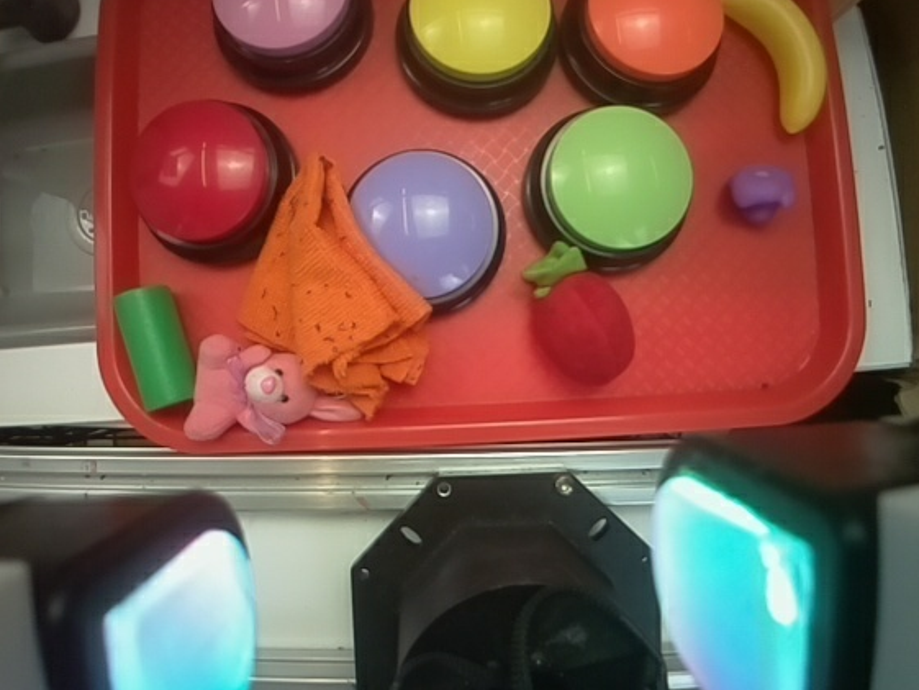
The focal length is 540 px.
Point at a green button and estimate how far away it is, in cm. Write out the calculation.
Position in the image: (618, 181)
Edge pixels: (555, 132), (675, 233)
Size in pixels = √((675 - 555)² + (233 - 132)²) = 157 px
Real size ≈ 7.6 cm
Distance from the camera = focal length × real size / size in pixels = 540 × 7.6 / 157 = 26.1 cm
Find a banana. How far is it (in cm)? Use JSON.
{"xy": [788, 43], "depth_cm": 27.3}
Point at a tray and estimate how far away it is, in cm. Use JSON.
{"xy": [813, 282], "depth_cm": 29.3}
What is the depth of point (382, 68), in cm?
29.3
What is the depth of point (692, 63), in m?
0.260
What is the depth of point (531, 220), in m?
0.282
